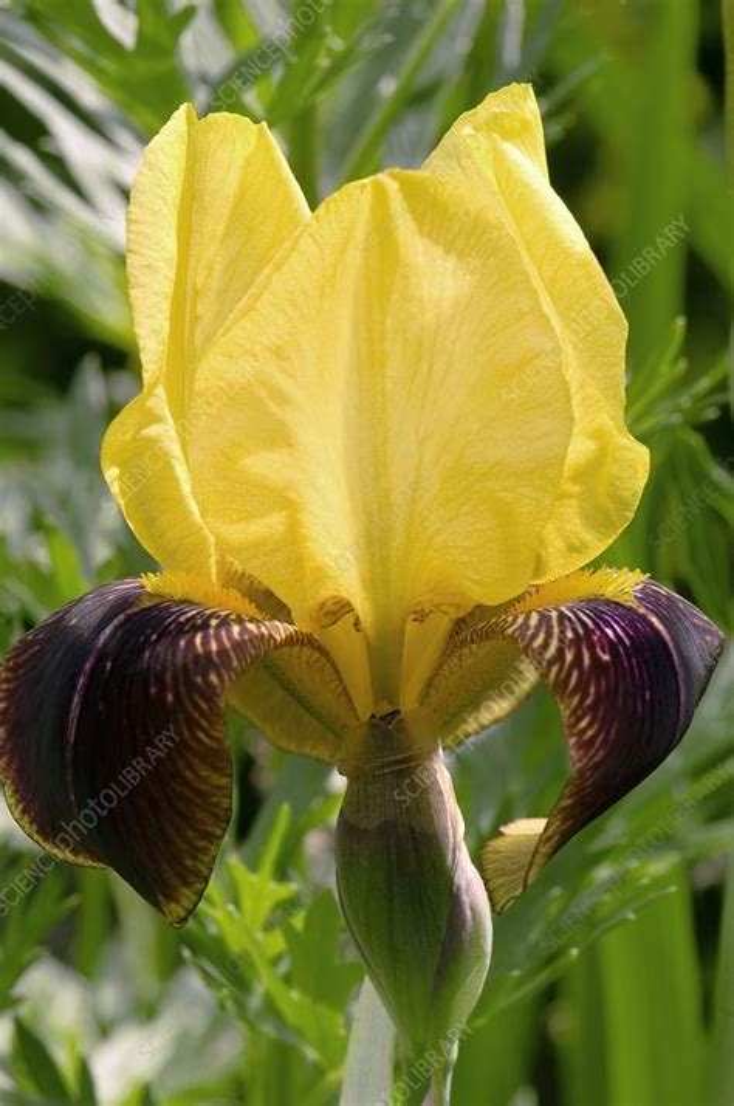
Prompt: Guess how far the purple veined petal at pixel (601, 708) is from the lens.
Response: 0.321 m

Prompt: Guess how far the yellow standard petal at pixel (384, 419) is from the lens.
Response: 0.336 m

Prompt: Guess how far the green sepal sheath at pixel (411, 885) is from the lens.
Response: 0.334 m

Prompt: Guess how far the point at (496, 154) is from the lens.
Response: 0.335 m

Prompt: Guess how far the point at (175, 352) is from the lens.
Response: 0.351 m

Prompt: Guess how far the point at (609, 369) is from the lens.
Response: 0.344 m

